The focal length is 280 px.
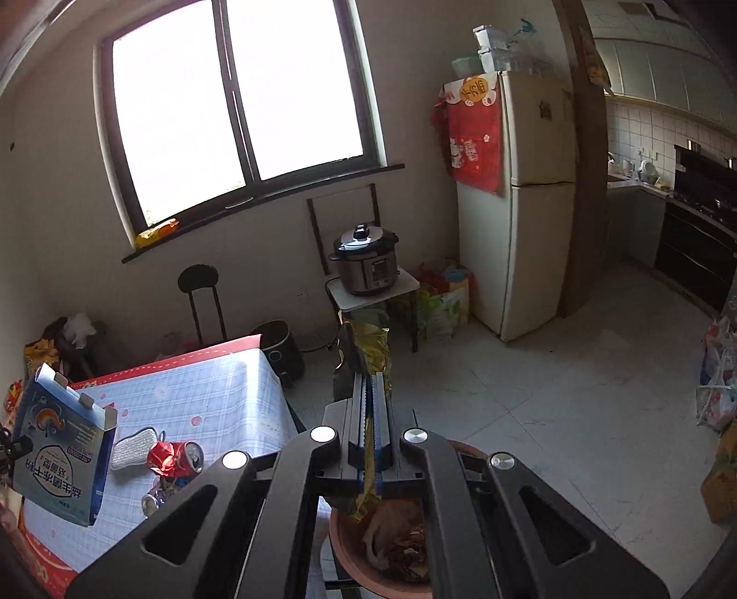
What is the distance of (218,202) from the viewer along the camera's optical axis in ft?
4.19

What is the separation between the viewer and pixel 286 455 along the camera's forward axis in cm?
7.0

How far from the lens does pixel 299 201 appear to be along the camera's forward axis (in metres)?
1.33

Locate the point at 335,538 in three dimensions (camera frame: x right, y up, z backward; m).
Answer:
(-0.043, -0.313, -0.287)

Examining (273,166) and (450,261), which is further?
(450,261)

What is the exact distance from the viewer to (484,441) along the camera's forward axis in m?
1.04

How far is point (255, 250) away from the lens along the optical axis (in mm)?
1369

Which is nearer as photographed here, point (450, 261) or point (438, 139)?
point (438, 139)

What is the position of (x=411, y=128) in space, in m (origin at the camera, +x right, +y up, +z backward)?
(0.240, 0.964, -1.309)

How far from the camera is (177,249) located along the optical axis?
118.7cm

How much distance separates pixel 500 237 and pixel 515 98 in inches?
26.08

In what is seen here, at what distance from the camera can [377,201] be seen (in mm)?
1464

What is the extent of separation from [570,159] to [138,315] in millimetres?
2448

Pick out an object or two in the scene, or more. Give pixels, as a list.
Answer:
- reddish-brown waste bin (349, 553)
- thin crumpled gold foil wrapper (375, 349)

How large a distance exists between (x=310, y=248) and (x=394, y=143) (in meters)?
0.73

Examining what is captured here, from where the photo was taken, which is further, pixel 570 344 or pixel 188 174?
pixel 570 344

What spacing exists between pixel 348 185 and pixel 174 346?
1347 millimetres

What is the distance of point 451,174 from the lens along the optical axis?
1423 millimetres
